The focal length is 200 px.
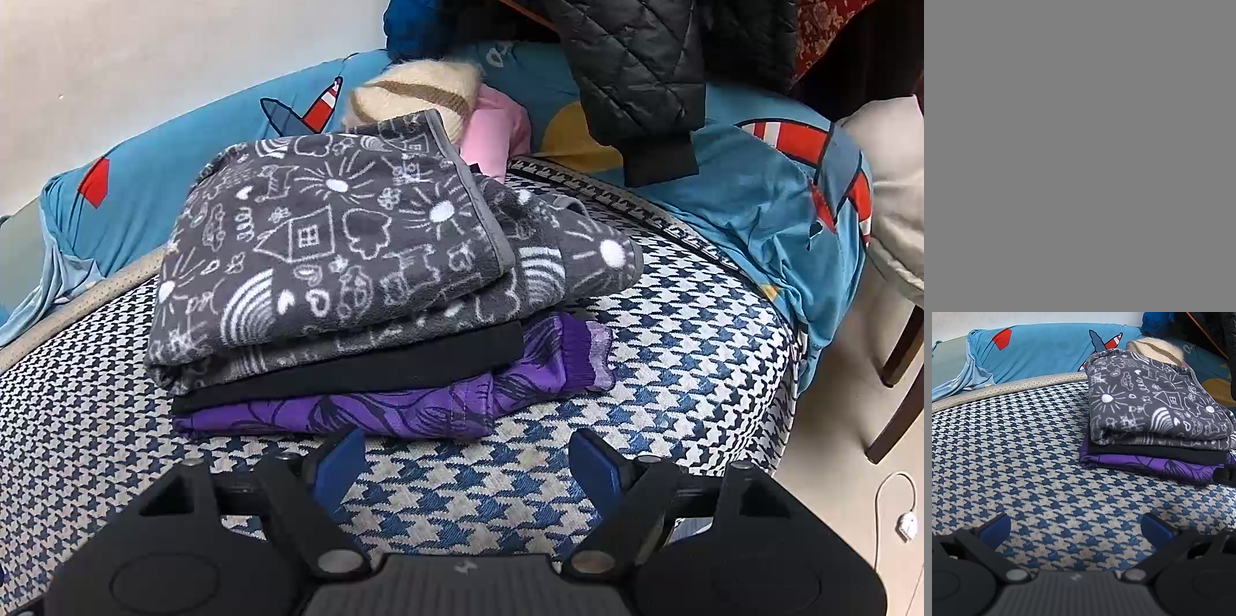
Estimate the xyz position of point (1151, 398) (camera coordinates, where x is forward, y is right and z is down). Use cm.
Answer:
(27.8, 10.2, -9.7)

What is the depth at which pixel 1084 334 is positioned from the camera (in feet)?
1.713

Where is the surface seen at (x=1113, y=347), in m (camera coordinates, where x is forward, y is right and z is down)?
(0.576, 0.101, -0.382)

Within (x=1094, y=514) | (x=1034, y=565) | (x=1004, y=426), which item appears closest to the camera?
(x=1034, y=565)

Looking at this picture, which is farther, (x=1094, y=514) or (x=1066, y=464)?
(x=1066, y=464)

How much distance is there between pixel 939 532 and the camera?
215mm

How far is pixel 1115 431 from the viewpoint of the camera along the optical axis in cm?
27.7

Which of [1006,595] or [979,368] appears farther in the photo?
[979,368]

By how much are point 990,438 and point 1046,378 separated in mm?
265

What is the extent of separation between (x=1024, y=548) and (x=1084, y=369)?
0.532 metres

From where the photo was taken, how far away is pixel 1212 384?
49.2 cm

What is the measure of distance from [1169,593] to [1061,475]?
0.268m

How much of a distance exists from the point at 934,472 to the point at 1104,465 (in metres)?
0.297

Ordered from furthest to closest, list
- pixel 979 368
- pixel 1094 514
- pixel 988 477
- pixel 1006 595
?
1. pixel 979 368
2. pixel 988 477
3. pixel 1094 514
4. pixel 1006 595

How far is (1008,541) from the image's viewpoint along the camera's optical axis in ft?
0.735

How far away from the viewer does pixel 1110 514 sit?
26.2 cm

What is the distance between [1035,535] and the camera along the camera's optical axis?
0.233m

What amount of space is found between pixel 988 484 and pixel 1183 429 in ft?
0.984

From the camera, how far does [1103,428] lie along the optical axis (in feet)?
0.870

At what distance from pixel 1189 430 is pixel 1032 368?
0.440 metres

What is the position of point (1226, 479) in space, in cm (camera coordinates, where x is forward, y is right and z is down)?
(14.6, 12.6, 1.3)

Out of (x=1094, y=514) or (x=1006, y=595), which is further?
(x=1094, y=514)

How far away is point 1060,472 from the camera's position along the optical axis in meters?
0.310
